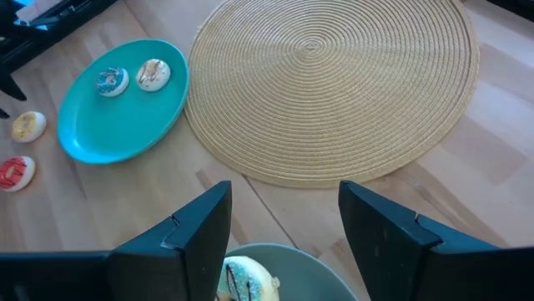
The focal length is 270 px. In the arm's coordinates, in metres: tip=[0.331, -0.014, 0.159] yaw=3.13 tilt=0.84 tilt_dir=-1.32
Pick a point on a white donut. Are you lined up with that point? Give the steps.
White donut: at (153, 76)
Going straight down, the gripper lands at: (328, 245)
Gap right in the picture ≈ -0.216 m
Gap up in the picture ≈ 0.227 m
Picture right, in the arm's axes = (cos(yaw), sin(yaw)) = (cos(3.13), sin(3.13)) = (-1.000, 0.012)
Picture up, in the arm's axes = (-sin(yaw), cos(yaw)) = (-0.012, -1.000)
Move = gap right · picture right + gap up · picture up = -0.216 · (-1.000, 0.012) + 0.227 · (-0.012, -1.000) = (0.213, -0.230) m
Target = tip + move = (0.331, -0.014) + (0.213, -0.230) = (0.544, -0.244) m
Distance to move = √(0.213² + (-0.230)²) = 0.313 m
Lined up (within 0.02 m)? 0.313 ≥ 0.02, so no
